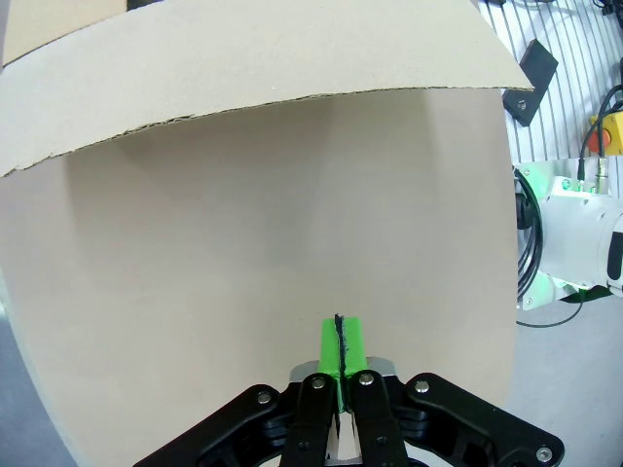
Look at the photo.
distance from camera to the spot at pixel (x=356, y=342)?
5.0 in
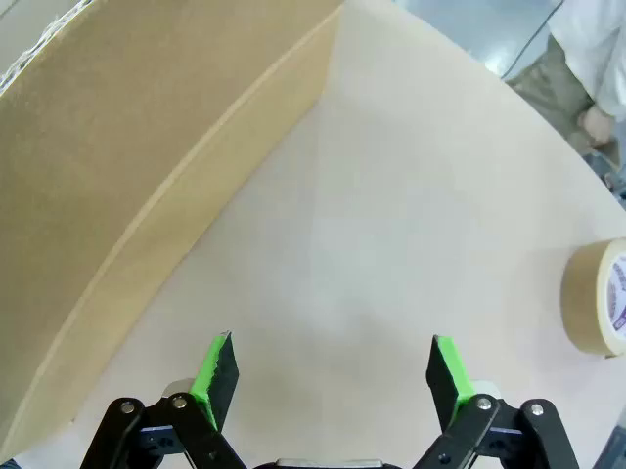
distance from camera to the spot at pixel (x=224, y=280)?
9.6 in
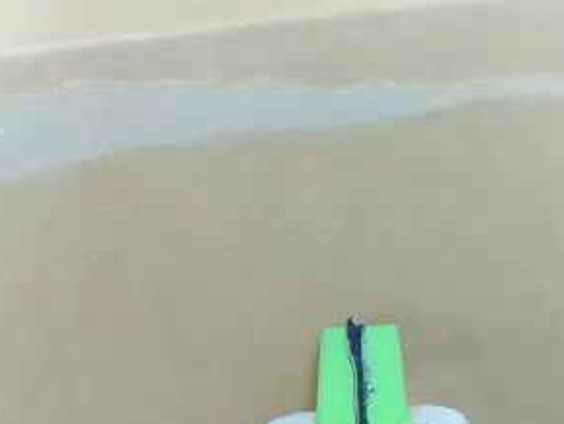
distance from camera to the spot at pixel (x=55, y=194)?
7.6 in
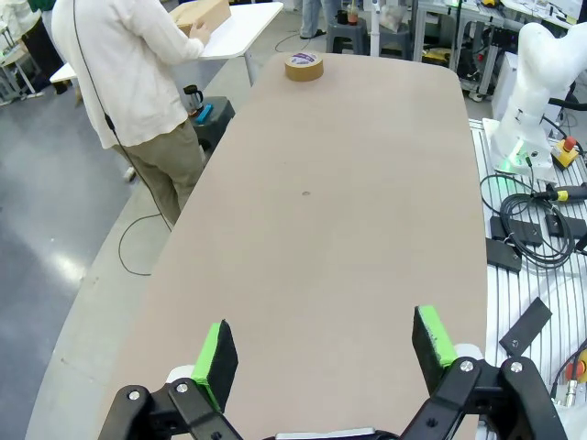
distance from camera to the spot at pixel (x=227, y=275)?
22.1 in
